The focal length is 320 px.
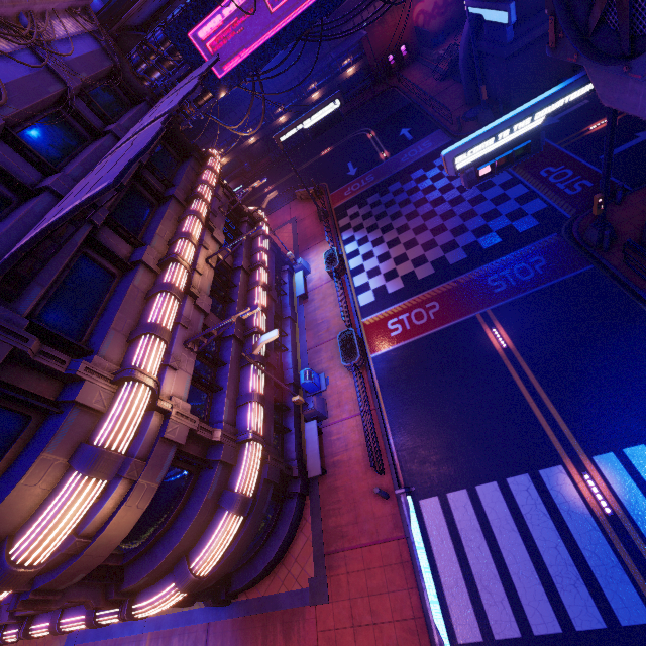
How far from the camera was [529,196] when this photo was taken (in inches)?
699

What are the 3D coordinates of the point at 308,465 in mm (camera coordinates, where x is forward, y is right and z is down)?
(13977, -633, 6180)

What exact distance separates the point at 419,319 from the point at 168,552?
1379 centimetres

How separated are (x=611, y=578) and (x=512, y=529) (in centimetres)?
236

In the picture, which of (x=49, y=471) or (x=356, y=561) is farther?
(x=356, y=561)

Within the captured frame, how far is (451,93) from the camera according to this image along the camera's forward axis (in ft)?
94.7

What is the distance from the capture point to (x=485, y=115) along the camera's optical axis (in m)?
23.1

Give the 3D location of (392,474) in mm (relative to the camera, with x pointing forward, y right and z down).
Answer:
(12773, 2734, 6008)

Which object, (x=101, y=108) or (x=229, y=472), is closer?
(x=229, y=472)

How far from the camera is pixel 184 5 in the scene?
18.4 m

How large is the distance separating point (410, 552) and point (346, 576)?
2.52m

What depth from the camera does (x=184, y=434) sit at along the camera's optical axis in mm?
9453

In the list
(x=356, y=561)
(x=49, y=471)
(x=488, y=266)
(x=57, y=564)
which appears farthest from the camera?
(x=488, y=266)

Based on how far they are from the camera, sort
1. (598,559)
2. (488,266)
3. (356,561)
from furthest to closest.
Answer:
(488,266) → (356,561) → (598,559)

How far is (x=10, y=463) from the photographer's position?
6805 millimetres

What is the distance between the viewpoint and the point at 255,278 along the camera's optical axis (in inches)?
691

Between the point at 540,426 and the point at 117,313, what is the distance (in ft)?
47.2

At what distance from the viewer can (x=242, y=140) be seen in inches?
1772

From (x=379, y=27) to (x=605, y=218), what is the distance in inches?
1490

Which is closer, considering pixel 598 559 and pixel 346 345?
pixel 598 559

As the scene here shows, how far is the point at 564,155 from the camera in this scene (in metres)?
18.2

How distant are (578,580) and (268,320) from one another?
50.4ft

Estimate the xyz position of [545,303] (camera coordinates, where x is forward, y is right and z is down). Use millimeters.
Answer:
(13867, 9555, -845)
